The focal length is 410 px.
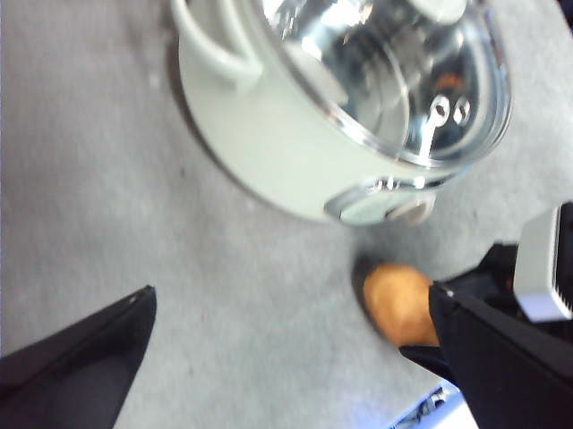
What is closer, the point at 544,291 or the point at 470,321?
the point at 470,321

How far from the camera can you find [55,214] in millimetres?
272

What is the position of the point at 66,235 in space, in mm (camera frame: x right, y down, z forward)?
(-151, 14, 272)

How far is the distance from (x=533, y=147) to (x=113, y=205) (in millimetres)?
581

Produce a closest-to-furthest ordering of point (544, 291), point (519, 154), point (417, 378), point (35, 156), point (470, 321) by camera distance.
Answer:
1. point (470, 321)
2. point (544, 291)
3. point (35, 156)
4. point (417, 378)
5. point (519, 154)

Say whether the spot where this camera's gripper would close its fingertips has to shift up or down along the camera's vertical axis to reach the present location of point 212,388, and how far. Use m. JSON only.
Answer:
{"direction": "down", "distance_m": 0.097}

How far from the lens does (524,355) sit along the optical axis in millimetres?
88

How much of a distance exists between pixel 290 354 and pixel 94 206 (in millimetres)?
185

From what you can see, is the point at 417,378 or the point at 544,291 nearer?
the point at 544,291

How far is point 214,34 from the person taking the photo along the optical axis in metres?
0.237

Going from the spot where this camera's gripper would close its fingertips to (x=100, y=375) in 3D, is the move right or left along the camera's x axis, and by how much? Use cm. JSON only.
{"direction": "left", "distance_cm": 4.7}

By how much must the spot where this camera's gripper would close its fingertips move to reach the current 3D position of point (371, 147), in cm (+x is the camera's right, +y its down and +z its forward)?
(4.5, -6.6, 10.4)

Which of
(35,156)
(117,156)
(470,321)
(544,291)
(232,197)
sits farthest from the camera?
(232,197)

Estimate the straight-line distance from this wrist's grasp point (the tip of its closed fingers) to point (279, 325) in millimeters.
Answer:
206

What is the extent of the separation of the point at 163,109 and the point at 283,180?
12.5 centimetres

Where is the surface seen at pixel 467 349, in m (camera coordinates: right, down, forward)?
(0.047, 0.036, 0.110)

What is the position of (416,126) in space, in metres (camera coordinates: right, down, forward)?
(0.113, -0.082, 0.374)

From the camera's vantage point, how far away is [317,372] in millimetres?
333

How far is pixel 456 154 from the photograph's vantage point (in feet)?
0.922

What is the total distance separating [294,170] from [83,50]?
19.3 cm

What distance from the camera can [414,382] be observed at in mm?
379

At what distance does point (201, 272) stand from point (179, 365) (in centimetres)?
6.7

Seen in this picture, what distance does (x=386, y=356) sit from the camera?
0.371 m

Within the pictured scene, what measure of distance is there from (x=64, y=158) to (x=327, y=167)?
0.183 metres

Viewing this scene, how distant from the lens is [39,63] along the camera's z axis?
0.969 ft

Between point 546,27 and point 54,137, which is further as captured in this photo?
point 546,27

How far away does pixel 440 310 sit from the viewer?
0.406ft
